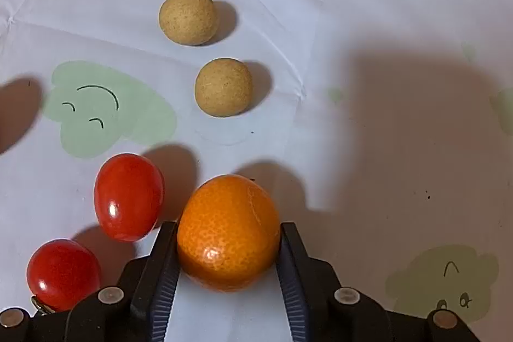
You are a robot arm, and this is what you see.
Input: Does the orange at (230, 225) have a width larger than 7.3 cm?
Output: no
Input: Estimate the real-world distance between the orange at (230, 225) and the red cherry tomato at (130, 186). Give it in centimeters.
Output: approximately 3.6 cm
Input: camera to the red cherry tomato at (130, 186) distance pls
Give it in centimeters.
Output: approximately 10.8 cm
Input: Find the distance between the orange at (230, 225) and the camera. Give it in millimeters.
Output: approximately 100 mm
